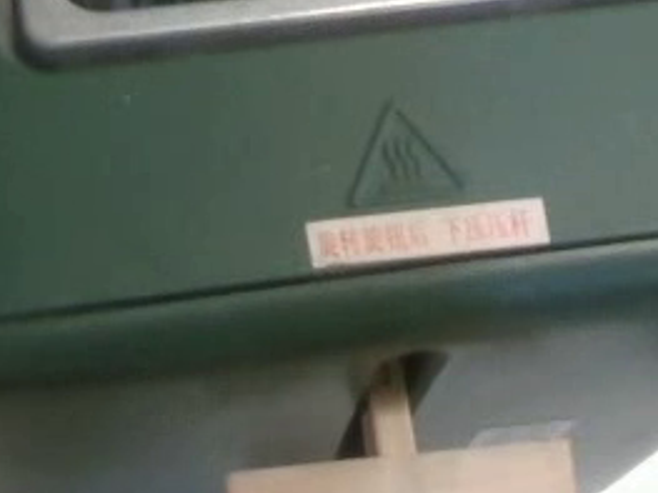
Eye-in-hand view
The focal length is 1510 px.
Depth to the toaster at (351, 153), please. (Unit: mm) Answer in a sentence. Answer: The range from the camera to the toaster at (351, 153) is 193 mm.
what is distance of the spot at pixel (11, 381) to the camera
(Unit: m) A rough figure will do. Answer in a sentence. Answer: In camera coordinates, the spot at pixel (11, 381) has a depth of 0.18 m.
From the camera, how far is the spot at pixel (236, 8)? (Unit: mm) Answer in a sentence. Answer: The spot at pixel (236, 8) sits 198 mm from the camera.
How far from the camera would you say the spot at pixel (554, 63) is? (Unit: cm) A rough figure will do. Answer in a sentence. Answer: Seen from the camera, the spot at pixel (554, 63) lies at a depth of 20 cm.
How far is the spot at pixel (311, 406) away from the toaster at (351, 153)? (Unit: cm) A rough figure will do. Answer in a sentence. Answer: The spot at pixel (311, 406) and the toaster at (351, 153) are 4 cm apart.
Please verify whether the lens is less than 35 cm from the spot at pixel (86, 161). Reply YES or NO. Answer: YES
